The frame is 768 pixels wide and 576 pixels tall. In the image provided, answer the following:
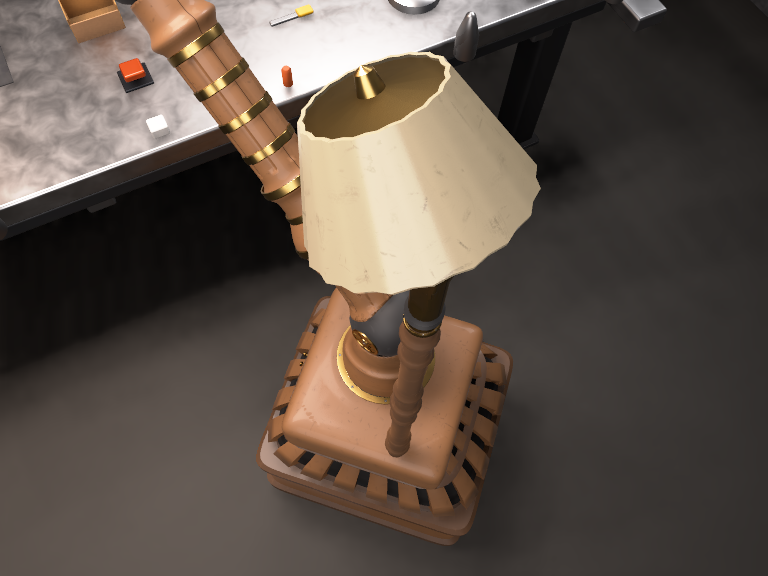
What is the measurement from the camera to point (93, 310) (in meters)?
2.263

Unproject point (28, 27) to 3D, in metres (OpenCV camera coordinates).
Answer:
(-0.879, -0.644, 1.695)

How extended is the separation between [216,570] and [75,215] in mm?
1308

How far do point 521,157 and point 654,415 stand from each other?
1838 millimetres

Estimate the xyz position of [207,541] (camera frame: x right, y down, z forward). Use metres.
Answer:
(-0.507, 0.728, 1.970)

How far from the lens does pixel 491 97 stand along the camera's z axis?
8.816 feet

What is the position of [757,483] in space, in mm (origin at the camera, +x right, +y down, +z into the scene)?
(1133, 593, 2081)

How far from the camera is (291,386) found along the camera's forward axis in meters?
1.733

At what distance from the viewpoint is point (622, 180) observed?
2.537 metres

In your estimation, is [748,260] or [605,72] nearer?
[748,260]

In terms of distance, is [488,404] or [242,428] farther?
[242,428]

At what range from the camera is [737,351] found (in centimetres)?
226.1

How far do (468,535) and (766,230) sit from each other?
153.2 cm

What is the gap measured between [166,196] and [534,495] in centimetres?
160.4

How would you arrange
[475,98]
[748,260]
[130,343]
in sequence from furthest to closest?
[748,260] > [130,343] > [475,98]

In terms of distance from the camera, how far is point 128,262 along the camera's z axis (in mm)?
2341

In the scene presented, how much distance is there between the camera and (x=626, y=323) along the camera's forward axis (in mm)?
2293

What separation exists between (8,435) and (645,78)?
2625 millimetres

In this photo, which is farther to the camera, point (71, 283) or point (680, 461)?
point (71, 283)

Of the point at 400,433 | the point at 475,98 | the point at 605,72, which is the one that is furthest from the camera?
the point at 605,72

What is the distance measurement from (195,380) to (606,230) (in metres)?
1.501

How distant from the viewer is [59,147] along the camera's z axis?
1547mm

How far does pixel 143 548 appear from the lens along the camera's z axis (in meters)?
1.957
